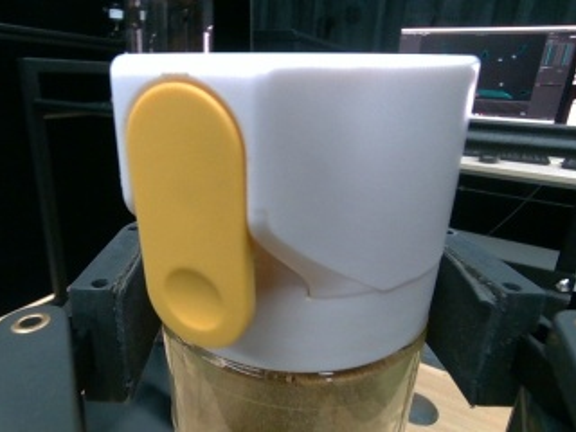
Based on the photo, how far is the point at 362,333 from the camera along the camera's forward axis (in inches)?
2.67

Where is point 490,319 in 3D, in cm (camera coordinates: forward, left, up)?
(7.2, -3.5, -1.8)

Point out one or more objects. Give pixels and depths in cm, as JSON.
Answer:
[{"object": "jar", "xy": [294, 224], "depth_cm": 5.6}]

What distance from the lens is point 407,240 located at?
0.07m

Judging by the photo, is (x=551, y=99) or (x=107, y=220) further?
(x=551, y=99)

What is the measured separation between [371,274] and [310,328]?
13mm

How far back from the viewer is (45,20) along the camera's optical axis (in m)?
0.95

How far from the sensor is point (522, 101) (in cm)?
203.1

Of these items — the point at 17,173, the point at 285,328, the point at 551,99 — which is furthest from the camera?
the point at 551,99

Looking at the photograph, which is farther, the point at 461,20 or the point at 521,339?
the point at 461,20

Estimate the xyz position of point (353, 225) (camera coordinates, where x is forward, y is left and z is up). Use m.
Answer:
(0.059, -0.010, -0.001)

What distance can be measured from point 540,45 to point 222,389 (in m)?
2.38

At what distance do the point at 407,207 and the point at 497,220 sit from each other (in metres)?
1.46

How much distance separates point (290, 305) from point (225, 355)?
16 millimetres

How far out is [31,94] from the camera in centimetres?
28.0

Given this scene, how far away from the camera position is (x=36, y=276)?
3.745ft

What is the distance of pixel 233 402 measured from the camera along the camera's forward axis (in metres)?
0.07

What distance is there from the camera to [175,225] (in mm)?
56
